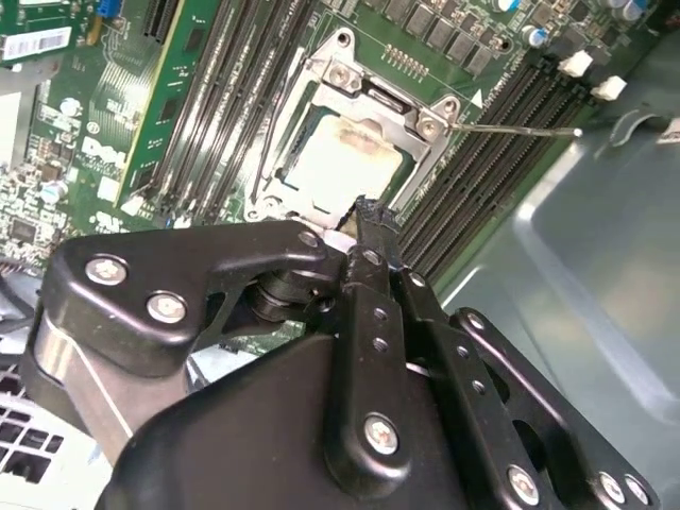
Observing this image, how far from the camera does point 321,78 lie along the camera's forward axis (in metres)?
0.181

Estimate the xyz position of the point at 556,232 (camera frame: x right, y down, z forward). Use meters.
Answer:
(0.102, -0.010, 0.196)

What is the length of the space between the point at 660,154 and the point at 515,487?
159mm

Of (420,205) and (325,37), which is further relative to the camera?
(420,205)

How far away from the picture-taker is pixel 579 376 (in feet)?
0.503

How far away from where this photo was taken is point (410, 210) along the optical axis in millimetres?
220

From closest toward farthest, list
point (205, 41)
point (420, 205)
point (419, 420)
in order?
point (419, 420)
point (205, 41)
point (420, 205)

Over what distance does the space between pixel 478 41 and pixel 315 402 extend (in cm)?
16.8

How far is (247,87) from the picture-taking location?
0.182m

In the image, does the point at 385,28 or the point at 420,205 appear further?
the point at 420,205

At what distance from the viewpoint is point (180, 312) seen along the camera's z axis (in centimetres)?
7.0

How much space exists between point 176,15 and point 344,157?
0.287 ft

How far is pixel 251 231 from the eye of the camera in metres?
0.103

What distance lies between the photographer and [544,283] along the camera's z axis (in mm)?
187

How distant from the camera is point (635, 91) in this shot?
18.1 cm

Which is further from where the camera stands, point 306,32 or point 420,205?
point 420,205

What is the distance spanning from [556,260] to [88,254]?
0.598 ft

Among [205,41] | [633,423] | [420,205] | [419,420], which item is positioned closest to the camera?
[419,420]

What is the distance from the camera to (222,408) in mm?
61

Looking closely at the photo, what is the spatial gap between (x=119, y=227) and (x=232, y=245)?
0.516 feet

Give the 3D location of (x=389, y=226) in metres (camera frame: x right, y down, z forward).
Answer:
(0.019, -0.010, 0.155)

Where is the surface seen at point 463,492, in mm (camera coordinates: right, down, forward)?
(20, 39, 67)
